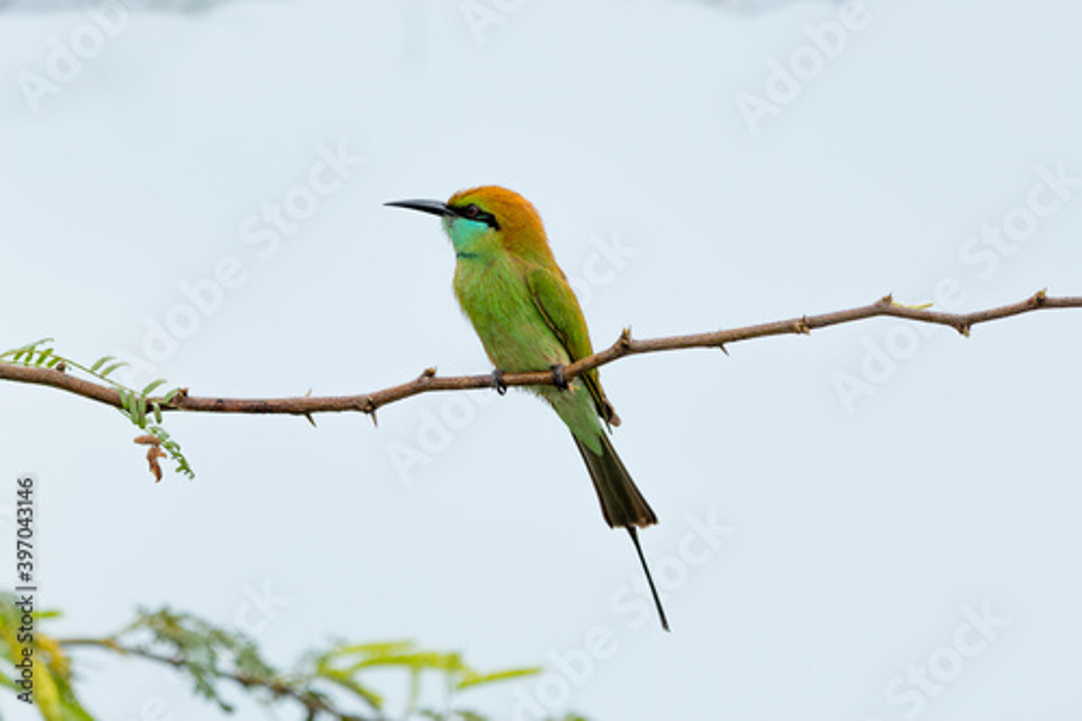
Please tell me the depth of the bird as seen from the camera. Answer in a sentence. The bird sits about 83.0 centimeters away.
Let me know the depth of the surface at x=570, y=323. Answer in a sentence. Its depth is about 83.4 centimeters.
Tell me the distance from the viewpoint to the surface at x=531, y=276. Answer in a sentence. It's roughly 83.8 centimeters from the lens.
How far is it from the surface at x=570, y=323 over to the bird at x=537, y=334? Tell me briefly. Somewhere around 1.5 centimeters.
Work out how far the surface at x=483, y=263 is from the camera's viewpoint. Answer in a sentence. That's 84.2 centimeters.
